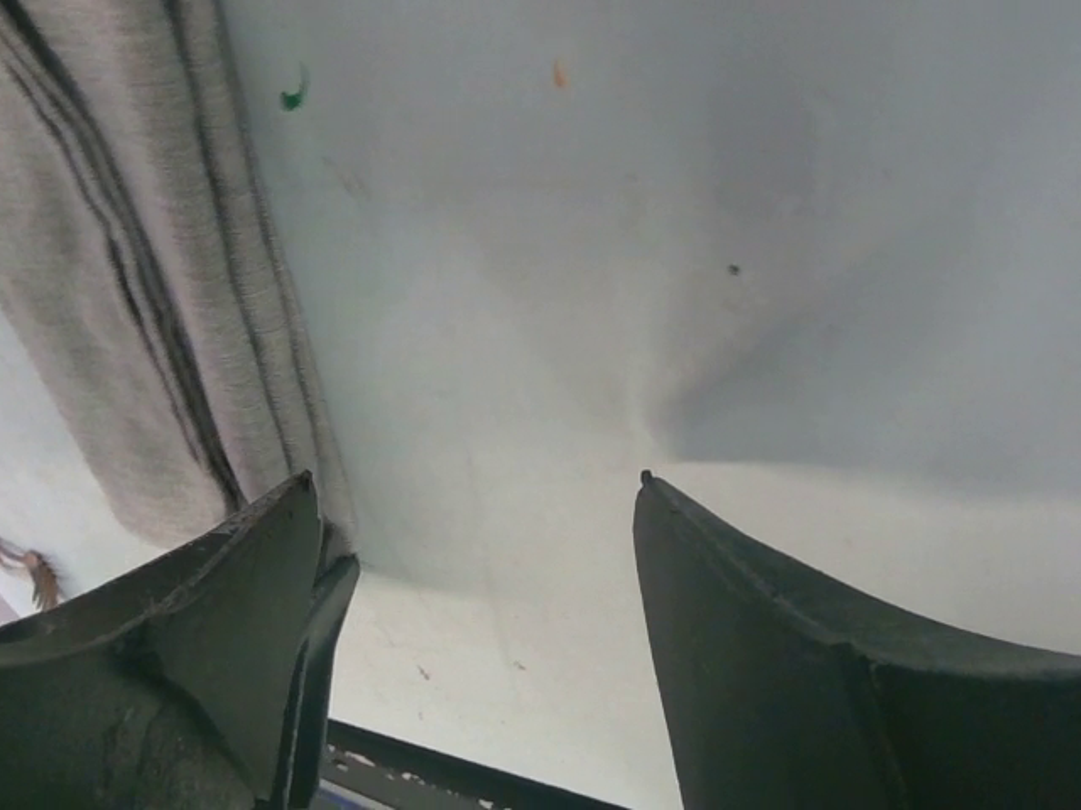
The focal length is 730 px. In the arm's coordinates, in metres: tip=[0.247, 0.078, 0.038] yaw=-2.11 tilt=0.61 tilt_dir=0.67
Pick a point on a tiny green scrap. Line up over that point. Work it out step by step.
Tiny green scrap: at (294, 100)
Where the gripper would land: (543, 413)
Gap right in the picture ≈ -0.063 m
Gap up in the picture ≈ 0.060 m
Picture right, in the arm's axes = (cos(yaw), sin(yaw)) = (cos(-2.11), sin(-2.11)) = (-0.513, -0.858)
Picture up, in the arm's axes = (-sin(yaw), cos(yaw)) = (0.858, -0.513)
Move = gap right × picture right + gap up × picture up = -0.063 × (-0.513, -0.858) + 0.060 × (0.858, -0.513) = (0.084, 0.023) m
Target = tip + move = (0.247, 0.078) + (0.084, 0.023) = (0.331, 0.101) m
Distance to move = √(0.084² + 0.023²) = 0.087 m
Lined up already (within 0.02 m)? 0.087 ≥ 0.02, so no
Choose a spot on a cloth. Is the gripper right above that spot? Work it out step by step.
Cloth: at (61, 102)
Where the gripper would land: (543, 413)
Gap right in the picture ≈ -0.130 m
Gap up in the picture ≈ 0.053 m
Picture right, in the arm's axes = (cos(yaw), sin(yaw)) = (cos(-2.11), sin(-2.11)) = (-0.513, -0.858)
Picture up, in the arm's axes = (-sin(yaw), cos(yaw)) = (0.858, -0.513)
Move = gap right × picture right + gap up × picture up = -0.130 × (-0.513, -0.858) + 0.053 × (0.858, -0.513) = (0.112, 0.084) m
Target = tip + move = (0.247, 0.078) + (0.112, 0.084) = (0.359, 0.162) m
Distance to move = √(0.112² + 0.084²) = 0.140 m
Lined up (within 0.02 m)? 0.140 ≥ 0.02, so no
